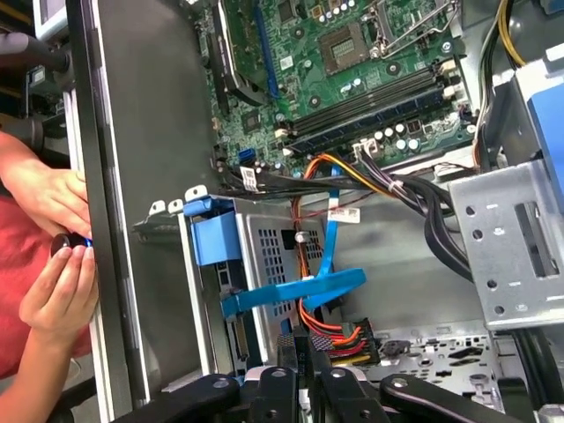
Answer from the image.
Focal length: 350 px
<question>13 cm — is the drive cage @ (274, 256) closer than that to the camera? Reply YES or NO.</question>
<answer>NO</answer>
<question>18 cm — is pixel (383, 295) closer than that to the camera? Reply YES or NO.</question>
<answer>NO</answer>
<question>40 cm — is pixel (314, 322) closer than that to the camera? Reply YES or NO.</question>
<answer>YES</answer>
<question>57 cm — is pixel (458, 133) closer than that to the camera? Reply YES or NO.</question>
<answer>YES</answer>
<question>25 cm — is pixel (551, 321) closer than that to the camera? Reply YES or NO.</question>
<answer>YES</answer>
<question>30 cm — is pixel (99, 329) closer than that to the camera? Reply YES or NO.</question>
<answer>NO</answer>
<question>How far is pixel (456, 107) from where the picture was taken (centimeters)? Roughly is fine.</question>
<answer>28 cm</answer>
